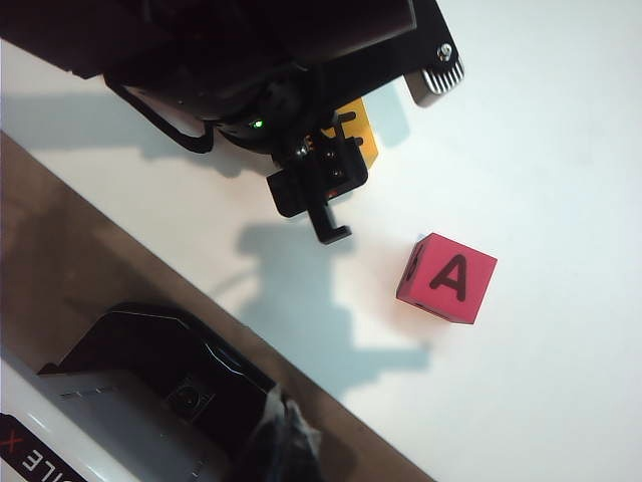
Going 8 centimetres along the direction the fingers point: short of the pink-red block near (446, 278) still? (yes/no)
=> yes
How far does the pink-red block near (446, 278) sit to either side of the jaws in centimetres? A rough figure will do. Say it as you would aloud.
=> right nine centimetres
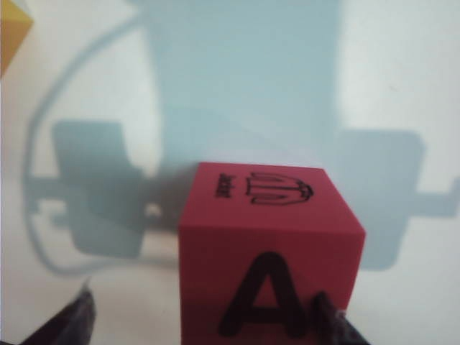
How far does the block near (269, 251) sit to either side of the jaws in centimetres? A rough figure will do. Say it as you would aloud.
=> right two centimetres
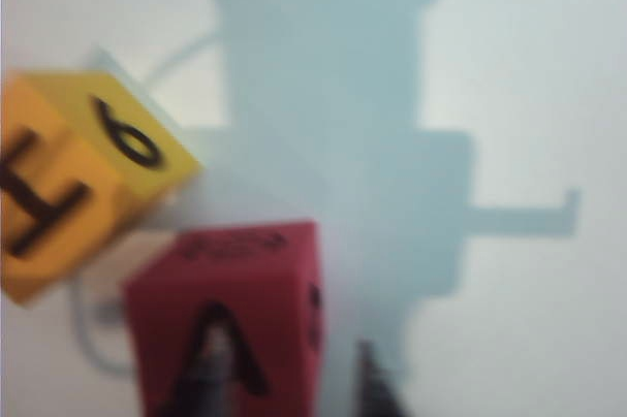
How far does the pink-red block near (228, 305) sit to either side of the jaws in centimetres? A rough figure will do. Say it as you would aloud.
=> left two centimetres
